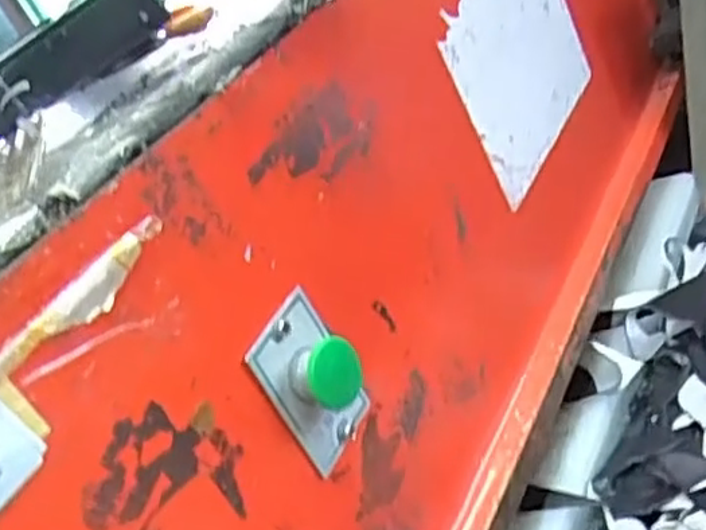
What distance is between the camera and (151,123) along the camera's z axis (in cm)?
41.0

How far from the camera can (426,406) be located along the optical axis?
1.856 feet

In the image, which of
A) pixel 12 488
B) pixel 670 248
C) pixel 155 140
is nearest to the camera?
pixel 12 488

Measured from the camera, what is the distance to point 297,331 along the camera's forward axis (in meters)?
0.47

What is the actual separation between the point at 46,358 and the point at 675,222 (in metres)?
0.70

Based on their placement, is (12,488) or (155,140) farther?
(155,140)

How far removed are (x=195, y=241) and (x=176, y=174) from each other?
34 mm

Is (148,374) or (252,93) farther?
(252,93)

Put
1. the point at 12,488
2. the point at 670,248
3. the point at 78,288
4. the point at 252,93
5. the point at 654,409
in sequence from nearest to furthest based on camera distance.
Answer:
the point at 12,488 < the point at 78,288 < the point at 252,93 < the point at 654,409 < the point at 670,248

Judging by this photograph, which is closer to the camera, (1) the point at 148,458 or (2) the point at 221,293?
(1) the point at 148,458

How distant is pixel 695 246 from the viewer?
2.732 feet

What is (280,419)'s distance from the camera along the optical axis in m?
0.46

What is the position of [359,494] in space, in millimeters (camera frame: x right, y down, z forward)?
(4, 133, 493)

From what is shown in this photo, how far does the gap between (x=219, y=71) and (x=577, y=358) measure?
401 millimetres

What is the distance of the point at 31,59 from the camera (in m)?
0.44

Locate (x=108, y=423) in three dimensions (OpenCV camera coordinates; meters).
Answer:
(-0.106, 0.069, 0.373)

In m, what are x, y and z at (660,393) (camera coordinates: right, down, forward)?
(0.261, 0.109, 0.715)

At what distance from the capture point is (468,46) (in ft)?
2.14

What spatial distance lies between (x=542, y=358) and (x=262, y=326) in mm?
303

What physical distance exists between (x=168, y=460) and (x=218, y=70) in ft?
0.64

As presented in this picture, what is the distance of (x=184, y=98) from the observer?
16.95 inches

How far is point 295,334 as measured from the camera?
0.47 metres

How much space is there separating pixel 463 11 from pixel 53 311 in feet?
1.35
